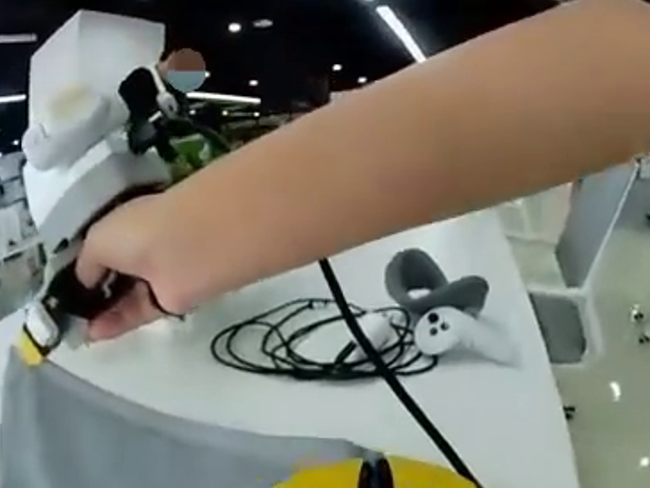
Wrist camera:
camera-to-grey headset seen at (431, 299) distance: 0.475m.
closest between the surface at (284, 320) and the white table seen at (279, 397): The white table seen at (279, 397).
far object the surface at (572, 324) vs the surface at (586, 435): The surface at (586, 435).
